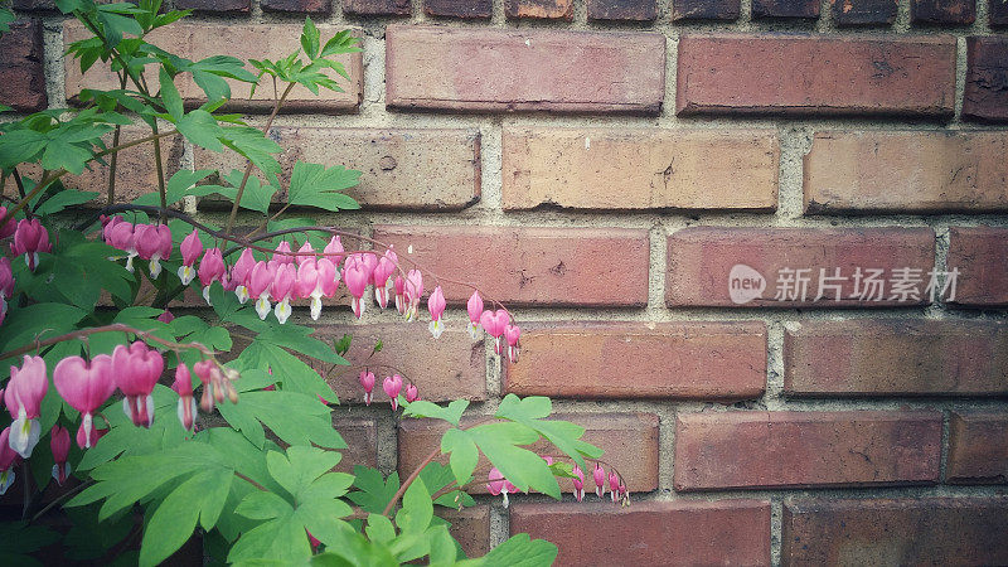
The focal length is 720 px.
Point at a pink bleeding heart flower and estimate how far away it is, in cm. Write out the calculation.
Position in the image: (85, 389)
Endpoints: (82, 358), (87, 447)
Size in the image = √((87 - 82)² + (447 - 358)²) = 89 px
Actual size ≈ 3.6 cm
Depth = focal length · actual size / size in the image = 720 · 3.6 / 89 = 29.1 cm
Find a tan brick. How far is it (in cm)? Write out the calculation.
Position in the image: (639, 169)
Endpoints: (503, 166), (775, 169)
Size in the image = √((775 - 503)² + (169 - 166)²) = 272 px
Actual size ≈ 18.7 cm
Depth = focal length · actual size / size in the image = 720 · 18.7 / 272 = 49.5 cm
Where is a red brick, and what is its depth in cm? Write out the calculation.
Position in the image: (237, 47)
Endpoints: (63, 39), (360, 74)
Size in the image = √((360 - 63)² + (74 - 39)²) = 299 px
Actual size ≈ 19.9 cm
Depth = focal length · actual size / size in the image = 720 · 19.9 / 299 = 47.9 cm
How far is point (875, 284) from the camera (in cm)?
50.7
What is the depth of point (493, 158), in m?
0.496
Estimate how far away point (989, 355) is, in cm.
51.1
